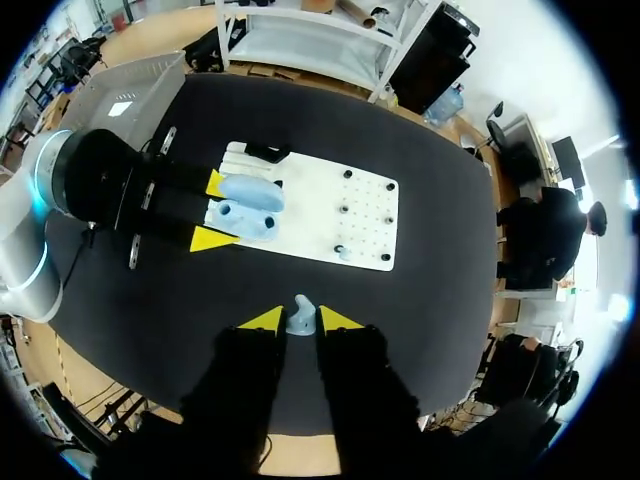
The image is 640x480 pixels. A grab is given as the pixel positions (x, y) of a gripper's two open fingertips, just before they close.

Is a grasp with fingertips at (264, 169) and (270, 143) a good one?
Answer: Yes

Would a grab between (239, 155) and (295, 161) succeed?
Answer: Yes

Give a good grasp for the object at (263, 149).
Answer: [[265, 167], [269, 145]]

